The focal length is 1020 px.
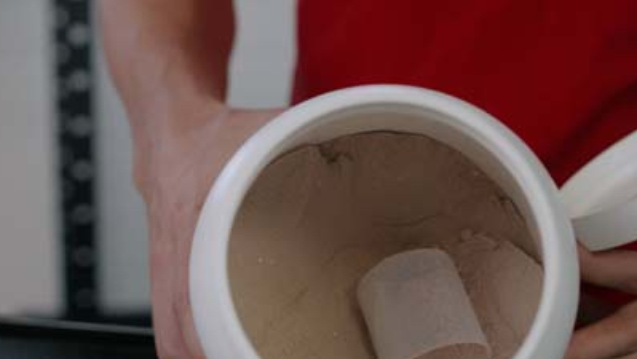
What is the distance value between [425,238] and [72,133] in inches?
58.4

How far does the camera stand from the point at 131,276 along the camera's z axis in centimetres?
189

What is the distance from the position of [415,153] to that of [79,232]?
5.02 ft

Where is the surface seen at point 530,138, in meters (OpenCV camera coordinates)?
(0.12, -0.02, 0.57)

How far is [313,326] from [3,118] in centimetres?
151

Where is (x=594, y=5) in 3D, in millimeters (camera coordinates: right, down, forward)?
(152, -96, 560)

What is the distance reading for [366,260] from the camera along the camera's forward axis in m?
0.38

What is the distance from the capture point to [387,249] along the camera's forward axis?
38 cm

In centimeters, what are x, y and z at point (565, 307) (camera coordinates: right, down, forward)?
(7, 4, 29)

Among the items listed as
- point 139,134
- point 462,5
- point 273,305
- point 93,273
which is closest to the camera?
point 273,305

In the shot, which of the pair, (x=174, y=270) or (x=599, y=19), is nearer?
(x=174, y=270)

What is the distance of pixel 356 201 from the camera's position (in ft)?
1.22

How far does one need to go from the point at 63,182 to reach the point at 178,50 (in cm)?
133

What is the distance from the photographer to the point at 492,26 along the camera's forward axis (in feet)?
1.89

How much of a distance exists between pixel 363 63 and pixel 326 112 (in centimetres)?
30

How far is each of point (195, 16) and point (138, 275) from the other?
54.1 inches

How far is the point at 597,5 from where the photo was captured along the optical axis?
1.83 ft

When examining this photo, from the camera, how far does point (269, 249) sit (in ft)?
1.15

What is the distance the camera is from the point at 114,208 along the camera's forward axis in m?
1.85

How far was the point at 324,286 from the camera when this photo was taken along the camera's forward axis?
368 millimetres

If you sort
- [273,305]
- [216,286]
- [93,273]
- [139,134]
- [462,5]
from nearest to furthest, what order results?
[216,286] < [273,305] < [139,134] < [462,5] < [93,273]

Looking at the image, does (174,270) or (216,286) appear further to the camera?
(174,270)
